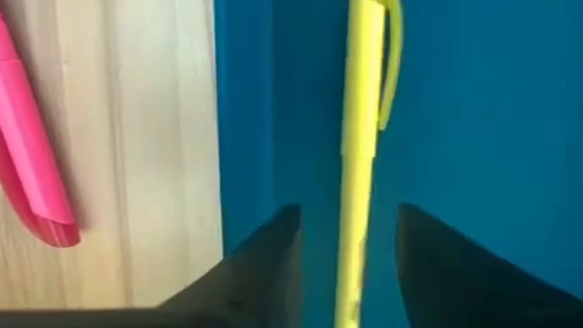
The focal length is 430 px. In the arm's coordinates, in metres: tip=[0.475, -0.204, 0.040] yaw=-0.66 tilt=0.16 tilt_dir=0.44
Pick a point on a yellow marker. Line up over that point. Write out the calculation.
Yellow marker: pixel (360, 147)
Going straight down, the gripper lands at: (329, 174)
Gap right in the image ≈ 0.009 m
Gap up in the image ≈ 0.012 m
Image right, in the arm's axes = (cos(yaw), sin(yaw)) = (cos(-0.66), sin(-0.66)) = (0.790, -0.613)
Image up, in the arm's axes = (-sin(yaw), cos(yaw)) = (0.613, 0.790)
Move = gap right × image right + gap up × image up = 0.009 × (0.790, -0.613) + 0.012 × (0.613, 0.790) = (0.014, 0.004) m
New position = tip + move = (0.475, -0.204) + (0.014, 0.004) = (0.489, -0.200) m
Distance to move = √(0.014² + 0.004²) = 0.015 m
Lined up already (within 0.02 m)? 0.015 < 0.02, so yes
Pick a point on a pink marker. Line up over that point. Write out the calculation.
Pink marker: pixel (9, 108)
Going straight down, the gripper lands at: (329, 174)
Gap right in the image ≈ -0.102 m
Gap up in the image ≈ 0.026 m
Image right, in the arm's axes = (cos(yaw), sin(yaw)) = (cos(-0.66), sin(-0.66)) = (0.790, -0.613)
Image up, in the arm's axes = (-sin(yaw), cos(yaw)) = (0.613, 0.790)
Move = gap right × image right + gap up × image up = -0.102 × (0.790, -0.613) + 0.026 × (0.613, 0.790) = (-0.065, 0.083) m
New position = tip + move = (0.475, -0.204) + (-0.065, 0.083) = (0.410, -0.121) m
Distance to move = √((-0.065)² + 0.083²) = 0.105 m
Lined up already (within 0.02 m)? 0.105 ≥ 0.02, so no
